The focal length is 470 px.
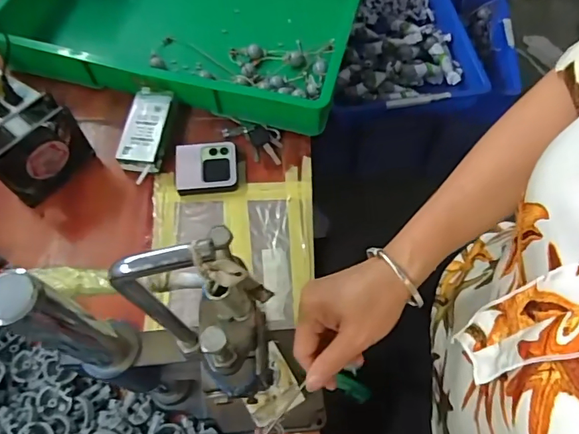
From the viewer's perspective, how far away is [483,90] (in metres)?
1.056

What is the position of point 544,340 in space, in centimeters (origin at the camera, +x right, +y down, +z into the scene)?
(12.6, 6.1, 22.8)

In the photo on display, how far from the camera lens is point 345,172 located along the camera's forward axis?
139.1 cm

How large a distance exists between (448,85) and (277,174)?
654 mm

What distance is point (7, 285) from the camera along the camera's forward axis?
0.813 feet

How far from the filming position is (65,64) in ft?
2.510

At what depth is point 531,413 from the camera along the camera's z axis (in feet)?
0.725

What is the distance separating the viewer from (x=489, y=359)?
0.301 meters

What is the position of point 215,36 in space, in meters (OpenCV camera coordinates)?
(-0.133, -0.327, 0.849)

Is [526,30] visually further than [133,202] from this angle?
Yes

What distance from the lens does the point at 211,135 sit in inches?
30.14

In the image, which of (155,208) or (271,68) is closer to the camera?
(155,208)

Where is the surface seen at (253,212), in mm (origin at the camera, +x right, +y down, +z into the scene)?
(-51, -6, 677)

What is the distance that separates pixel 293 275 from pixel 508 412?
0.402 m

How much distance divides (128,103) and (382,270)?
622 mm

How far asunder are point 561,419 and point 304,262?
0.455 metres

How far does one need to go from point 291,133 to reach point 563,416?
58.6 centimetres

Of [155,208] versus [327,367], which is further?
[155,208]

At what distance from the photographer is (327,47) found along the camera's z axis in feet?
2.654

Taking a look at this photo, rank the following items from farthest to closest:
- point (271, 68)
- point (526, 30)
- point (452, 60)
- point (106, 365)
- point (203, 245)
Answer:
point (526, 30) → point (452, 60) → point (271, 68) → point (106, 365) → point (203, 245)

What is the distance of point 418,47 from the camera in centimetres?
116.1

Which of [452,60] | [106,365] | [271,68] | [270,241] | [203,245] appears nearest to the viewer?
[203,245]

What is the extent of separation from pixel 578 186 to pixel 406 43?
1031 millimetres
